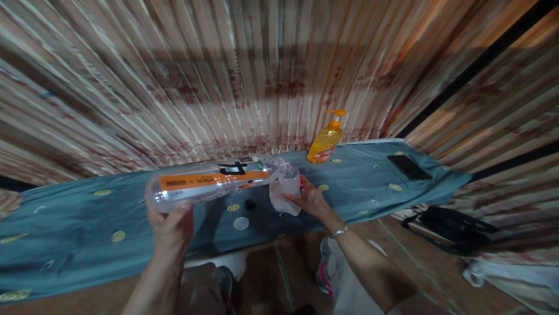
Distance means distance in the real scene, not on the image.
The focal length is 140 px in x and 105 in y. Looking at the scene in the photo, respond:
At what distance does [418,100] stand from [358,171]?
0.82 m

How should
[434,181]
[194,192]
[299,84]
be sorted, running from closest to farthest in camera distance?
1. [194,192]
2. [434,181]
3. [299,84]

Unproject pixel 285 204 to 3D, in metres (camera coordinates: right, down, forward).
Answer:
(0.031, 0.173, 0.422)

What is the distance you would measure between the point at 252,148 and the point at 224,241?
891 mm

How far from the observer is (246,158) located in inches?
10.02

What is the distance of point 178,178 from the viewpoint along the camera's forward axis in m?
0.20

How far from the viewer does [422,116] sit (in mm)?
630

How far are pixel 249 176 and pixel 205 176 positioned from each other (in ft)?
0.22

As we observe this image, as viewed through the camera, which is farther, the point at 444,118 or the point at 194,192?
the point at 444,118

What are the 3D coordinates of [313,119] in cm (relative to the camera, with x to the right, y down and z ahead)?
(26.3, -37.6, 94.7)

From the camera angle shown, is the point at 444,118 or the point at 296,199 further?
the point at 444,118

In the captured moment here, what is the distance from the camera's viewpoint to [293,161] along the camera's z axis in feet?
1.92

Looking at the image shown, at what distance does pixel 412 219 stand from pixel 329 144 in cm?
86.4

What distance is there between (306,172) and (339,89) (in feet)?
2.46

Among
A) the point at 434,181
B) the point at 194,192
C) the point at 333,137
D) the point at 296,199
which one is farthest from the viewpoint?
the point at 434,181

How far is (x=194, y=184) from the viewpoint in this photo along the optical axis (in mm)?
208

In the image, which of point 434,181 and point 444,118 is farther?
point 444,118

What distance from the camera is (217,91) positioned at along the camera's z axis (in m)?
0.75

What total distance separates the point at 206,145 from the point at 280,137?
572 millimetres

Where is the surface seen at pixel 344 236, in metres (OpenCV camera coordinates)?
(0.145, 0.207, 0.292)

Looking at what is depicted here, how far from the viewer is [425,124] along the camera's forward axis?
2.887 feet

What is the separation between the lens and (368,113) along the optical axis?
1.01m

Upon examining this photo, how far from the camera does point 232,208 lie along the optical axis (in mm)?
430
